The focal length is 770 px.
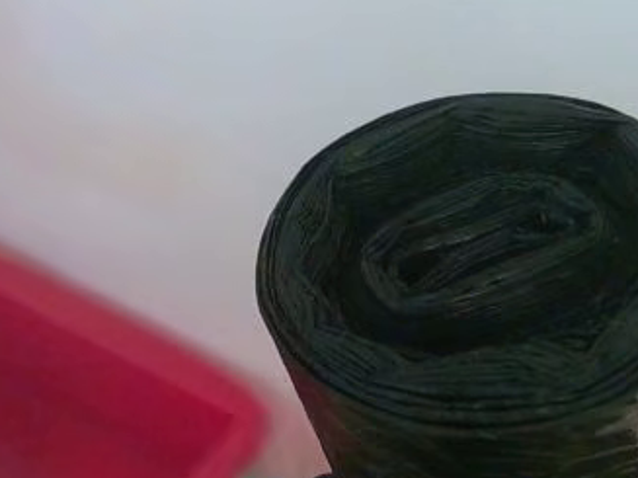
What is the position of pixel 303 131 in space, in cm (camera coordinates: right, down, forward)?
(-0.4, -3.2, 23.2)

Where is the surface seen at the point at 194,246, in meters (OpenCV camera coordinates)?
(-0.045, 0.003, 0.297)

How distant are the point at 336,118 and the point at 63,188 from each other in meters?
0.147

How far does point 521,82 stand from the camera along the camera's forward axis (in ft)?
0.583

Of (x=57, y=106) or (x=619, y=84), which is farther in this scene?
(x=57, y=106)

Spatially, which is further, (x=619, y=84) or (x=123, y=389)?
(x=123, y=389)

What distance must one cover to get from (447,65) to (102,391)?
0.215 metres

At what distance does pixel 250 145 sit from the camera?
0.250 m

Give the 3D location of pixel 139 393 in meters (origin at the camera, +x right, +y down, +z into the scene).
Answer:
(-0.071, 0.062, 0.320)

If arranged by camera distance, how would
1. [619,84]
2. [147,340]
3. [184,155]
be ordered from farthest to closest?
1. [147,340]
2. [184,155]
3. [619,84]

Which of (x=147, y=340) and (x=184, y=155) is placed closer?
(x=184, y=155)

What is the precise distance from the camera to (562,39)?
16.5 centimetres

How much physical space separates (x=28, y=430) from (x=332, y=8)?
0.795 feet

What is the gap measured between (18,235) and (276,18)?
18.8 cm

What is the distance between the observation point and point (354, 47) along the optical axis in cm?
20.3

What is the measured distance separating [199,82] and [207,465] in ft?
0.432

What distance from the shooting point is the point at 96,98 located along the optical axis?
28.5 centimetres

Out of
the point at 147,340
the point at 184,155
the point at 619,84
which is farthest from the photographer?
the point at 147,340

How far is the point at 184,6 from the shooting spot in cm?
23.4

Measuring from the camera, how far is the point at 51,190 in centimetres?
32.6

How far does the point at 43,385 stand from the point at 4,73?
0.436ft

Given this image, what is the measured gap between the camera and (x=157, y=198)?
0.969 feet

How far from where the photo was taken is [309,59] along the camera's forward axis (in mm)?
215
